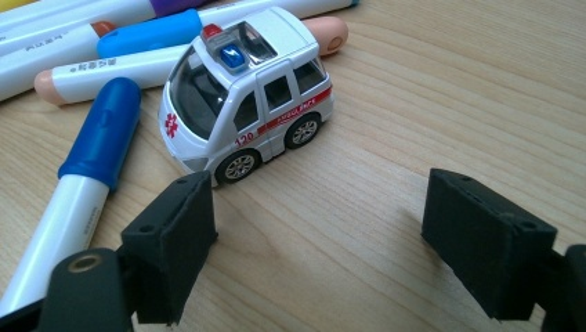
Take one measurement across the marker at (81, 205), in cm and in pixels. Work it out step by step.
True size ≈ 1.6 cm
Opposite edges: (54, 193), (99, 214)
Size in the image = √((99 - 54)² + (214 - 193)²) = 50 px
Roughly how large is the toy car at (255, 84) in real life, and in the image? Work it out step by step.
True size ≈ 5.9 cm
Opposite edges: (163, 135), (319, 50)
Size in the image = √((319 - 163)² + (135 - 50)²) = 178 px
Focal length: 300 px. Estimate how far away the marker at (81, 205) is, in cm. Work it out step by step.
Distance from the camera = focal length × true size / size in the image = 300 × 1.6 / 50 = 9.6 cm
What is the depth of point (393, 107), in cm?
13.2
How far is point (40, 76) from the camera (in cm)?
12.4
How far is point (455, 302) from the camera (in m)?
0.09
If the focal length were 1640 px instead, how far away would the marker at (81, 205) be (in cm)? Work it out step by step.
Distance from the camera = focal length × true size / size in the image = 1640 × 1.6 / 50 = 52.5 cm
